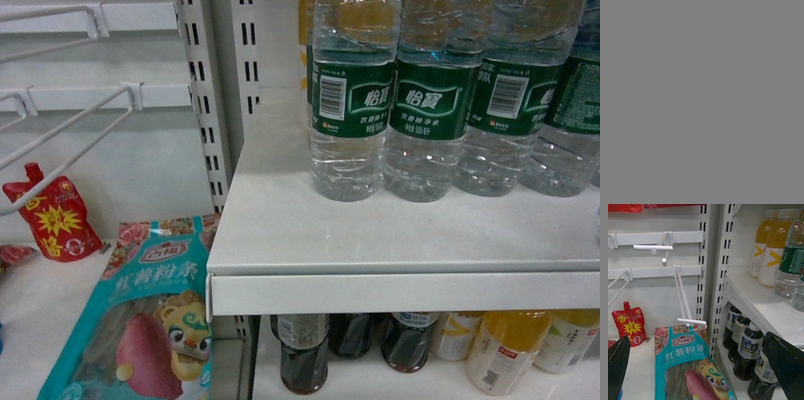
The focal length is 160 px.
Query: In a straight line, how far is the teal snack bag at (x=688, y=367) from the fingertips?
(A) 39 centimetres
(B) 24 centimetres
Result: A
